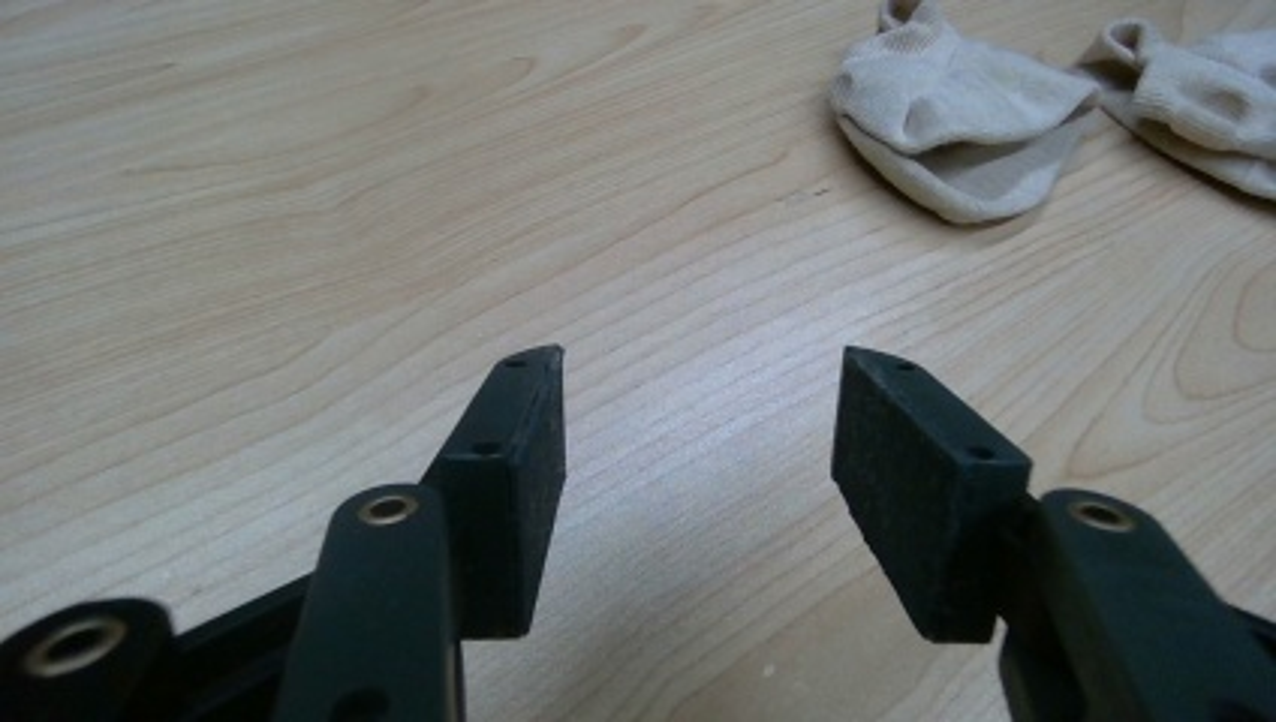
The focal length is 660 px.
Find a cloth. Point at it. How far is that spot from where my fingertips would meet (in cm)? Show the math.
Where the fingertips would meet: pixel (694, 404), depth ≈ 11.4 cm
Cloth: pixel (958, 112), depth ≈ 19.4 cm
Forward = object depth − fingertip depth = 19.4 − 11.4 = 8.0 cm
Right of the fingertips ≈ 8.6 cm
Down from the fingertips ≈ -8.2 cm
Straight-line distance = √(forward² + right² + down²) = √(8.0² + 8.6² + (-8.2)²) = 14.3 cm
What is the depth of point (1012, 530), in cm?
7.1
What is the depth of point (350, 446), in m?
0.15
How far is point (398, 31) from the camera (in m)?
0.26
